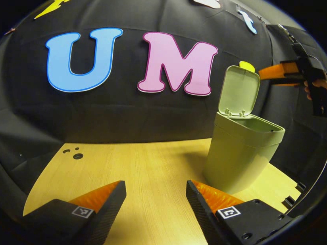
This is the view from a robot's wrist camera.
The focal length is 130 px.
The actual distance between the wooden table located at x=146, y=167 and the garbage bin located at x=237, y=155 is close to 13.8 in.
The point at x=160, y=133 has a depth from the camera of 24.6 in.
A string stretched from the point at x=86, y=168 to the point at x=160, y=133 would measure 15.5 in.
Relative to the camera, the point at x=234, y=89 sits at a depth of 15.4 in.
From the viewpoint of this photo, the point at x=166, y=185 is 15.5 in away.
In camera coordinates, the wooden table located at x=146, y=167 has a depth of 19.1 in.
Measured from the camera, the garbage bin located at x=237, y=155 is 11.5 in away.
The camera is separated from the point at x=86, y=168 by 16.5 in.
